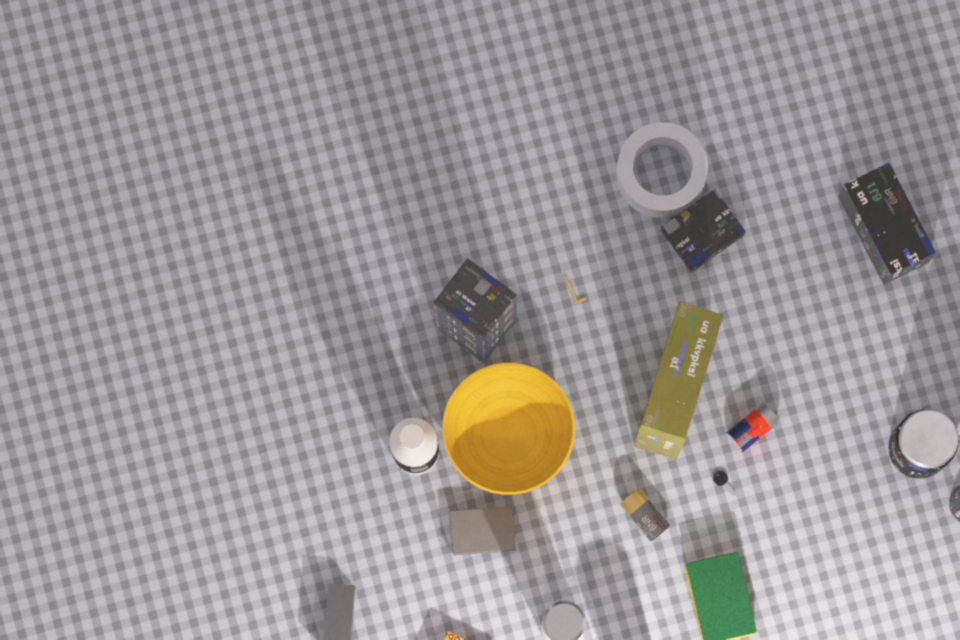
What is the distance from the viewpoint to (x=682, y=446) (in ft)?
12.633

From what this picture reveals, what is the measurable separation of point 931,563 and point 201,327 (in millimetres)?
968

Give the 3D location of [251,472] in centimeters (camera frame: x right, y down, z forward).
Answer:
(-28.8, 19.2, 399.7)

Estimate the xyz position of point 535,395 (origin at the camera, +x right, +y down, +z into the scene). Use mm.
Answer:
(70, 95, 3992)

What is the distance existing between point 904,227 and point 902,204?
0.096 feet

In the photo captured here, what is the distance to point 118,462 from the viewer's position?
4000mm

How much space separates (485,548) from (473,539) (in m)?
0.019

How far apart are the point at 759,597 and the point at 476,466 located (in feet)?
1.281

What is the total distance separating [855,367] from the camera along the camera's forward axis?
13.155 feet

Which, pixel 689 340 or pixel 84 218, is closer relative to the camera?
pixel 689 340

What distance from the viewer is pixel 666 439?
3.834 m

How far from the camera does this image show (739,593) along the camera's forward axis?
3.927 m

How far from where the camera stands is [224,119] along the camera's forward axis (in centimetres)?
407.0

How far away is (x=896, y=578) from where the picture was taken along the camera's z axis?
3.966 meters

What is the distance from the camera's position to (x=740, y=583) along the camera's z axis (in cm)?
392.9
